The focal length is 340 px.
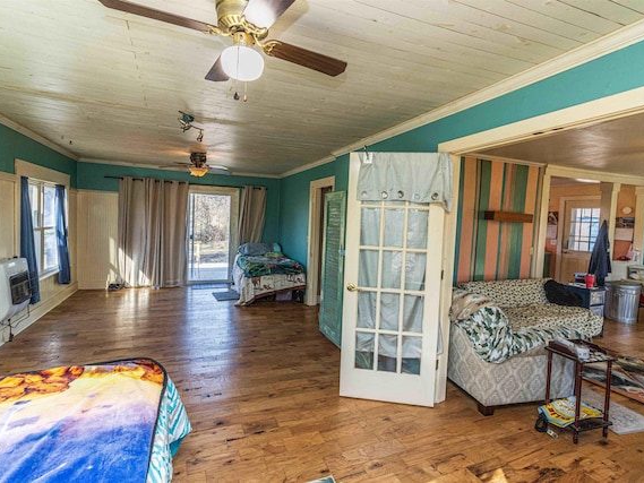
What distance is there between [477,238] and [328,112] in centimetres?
231

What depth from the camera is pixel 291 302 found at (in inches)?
246

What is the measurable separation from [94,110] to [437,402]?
416 cm

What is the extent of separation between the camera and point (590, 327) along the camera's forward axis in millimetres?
3868

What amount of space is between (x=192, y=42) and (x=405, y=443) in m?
2.88

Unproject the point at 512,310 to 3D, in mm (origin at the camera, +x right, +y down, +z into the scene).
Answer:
(2171, 788, 3910)

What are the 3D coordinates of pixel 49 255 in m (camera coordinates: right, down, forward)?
(-4.37, 0.22, 5.47)

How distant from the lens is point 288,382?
3197 millimetres

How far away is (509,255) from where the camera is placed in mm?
4340

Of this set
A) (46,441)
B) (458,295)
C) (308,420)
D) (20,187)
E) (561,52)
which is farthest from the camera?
(20,187)

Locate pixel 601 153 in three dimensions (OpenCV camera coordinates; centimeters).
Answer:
(324, -102, 397)

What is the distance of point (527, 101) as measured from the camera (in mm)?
2143

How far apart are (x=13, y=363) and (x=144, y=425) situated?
114 inches

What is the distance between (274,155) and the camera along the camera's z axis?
5401mm

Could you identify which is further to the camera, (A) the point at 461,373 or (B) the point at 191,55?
(A) the point at 461,373

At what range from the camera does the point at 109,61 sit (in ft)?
7.26

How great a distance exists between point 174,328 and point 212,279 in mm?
3183

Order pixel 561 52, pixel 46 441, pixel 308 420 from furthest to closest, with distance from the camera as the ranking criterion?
1. pixel 308 420
2. pixel 561 52
3. pixel 46 441

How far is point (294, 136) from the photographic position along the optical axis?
405 centimetres

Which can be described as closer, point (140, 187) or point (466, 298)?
point (466, 298)

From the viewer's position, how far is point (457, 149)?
2666mm

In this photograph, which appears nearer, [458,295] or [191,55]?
[191,55]

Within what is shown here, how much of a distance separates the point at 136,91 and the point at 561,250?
826cm
